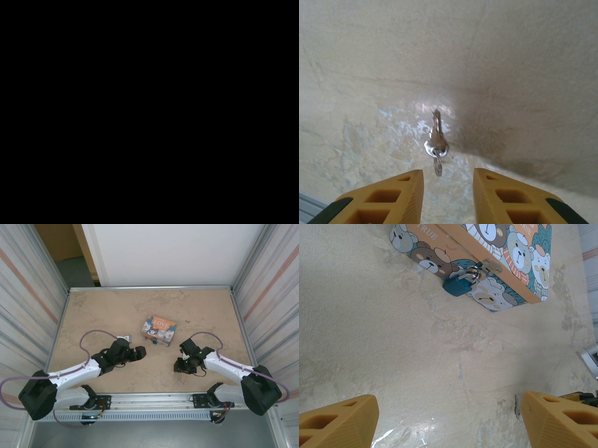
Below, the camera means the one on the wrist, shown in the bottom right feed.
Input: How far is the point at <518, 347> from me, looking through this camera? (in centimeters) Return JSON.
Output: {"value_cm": 29.4}
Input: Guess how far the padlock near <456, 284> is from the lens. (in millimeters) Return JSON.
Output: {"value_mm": 201}
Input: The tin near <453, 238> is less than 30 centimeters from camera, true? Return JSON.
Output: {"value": true}
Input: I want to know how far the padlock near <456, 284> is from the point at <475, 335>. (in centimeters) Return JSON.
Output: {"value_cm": 7.2}
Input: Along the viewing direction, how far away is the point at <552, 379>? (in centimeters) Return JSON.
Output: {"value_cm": 34.8}
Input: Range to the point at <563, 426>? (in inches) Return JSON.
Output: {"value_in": 2.4}
